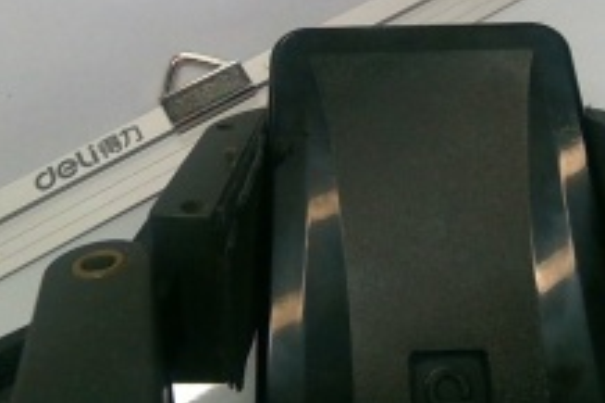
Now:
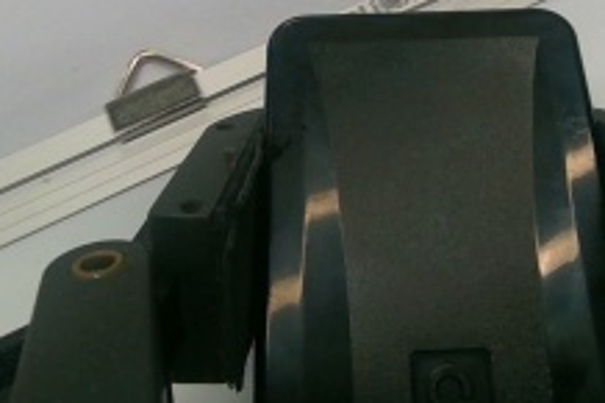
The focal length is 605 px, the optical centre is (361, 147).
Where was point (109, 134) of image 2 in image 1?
out of view
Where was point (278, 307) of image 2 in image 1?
moved
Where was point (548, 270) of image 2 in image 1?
moved
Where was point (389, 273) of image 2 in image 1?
moved
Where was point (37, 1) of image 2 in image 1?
out of view
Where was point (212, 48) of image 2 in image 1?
out of view
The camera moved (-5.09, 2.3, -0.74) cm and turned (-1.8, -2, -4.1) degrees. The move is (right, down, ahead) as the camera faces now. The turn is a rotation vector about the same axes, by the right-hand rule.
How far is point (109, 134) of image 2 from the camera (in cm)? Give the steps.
In image 1: out of view, so can't triangulate
Depth ~ 11.7 cm
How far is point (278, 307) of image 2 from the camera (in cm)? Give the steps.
In image 1: it moved, so can't triangulate
Depth ~ 7.8 cm
